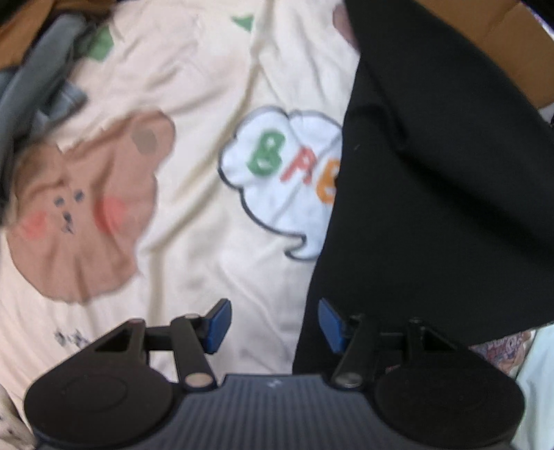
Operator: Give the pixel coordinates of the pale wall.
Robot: I'd need a view that shows the pale wall, and this one doesn't.
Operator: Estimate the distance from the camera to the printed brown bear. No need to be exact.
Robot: 18 centimeters
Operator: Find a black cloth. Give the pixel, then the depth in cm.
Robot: [432, 190], 20 centimeters
